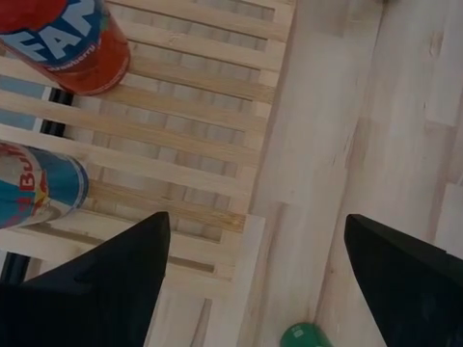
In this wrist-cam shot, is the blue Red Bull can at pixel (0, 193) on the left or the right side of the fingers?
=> left
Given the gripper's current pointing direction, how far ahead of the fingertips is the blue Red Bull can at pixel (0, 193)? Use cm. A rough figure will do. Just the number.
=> 4
